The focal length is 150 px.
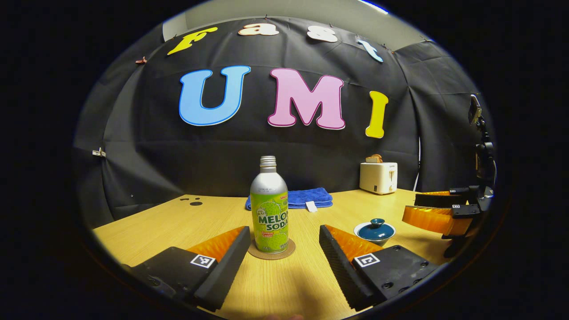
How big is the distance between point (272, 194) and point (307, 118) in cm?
48.0

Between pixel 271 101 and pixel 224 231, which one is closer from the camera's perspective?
pixel 224 231

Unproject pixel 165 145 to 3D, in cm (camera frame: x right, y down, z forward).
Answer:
(-57.5, -9.5, 49.9)

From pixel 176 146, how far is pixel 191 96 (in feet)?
0.882

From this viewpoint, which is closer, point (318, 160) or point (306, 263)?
point (306, 263)

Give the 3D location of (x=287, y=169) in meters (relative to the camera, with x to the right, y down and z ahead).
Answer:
(0.013, 0.030, 0.624)

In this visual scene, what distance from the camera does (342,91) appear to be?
596mm

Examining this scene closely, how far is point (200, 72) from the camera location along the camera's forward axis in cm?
45.7

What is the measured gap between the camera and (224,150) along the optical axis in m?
0.563

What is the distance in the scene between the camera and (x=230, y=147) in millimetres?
564

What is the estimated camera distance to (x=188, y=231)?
0.266 meters

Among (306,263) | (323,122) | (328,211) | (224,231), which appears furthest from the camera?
(323,122)

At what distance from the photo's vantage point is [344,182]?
2.254ft

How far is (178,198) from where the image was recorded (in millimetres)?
508

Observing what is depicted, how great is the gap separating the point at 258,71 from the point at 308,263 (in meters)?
0.766

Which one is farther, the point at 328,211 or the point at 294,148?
the point at 294,148

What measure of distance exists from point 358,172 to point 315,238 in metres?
0.543

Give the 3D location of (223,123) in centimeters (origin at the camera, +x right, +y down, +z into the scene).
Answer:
(-25.7, -18.9, 53.7)

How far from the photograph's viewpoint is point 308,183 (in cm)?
65.5

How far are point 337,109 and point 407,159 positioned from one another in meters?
0.619

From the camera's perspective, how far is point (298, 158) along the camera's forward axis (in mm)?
625

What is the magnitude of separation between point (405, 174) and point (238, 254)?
1001 millimetres

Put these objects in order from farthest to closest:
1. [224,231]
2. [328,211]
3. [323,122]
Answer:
[323,122], [328,211], [224,231]
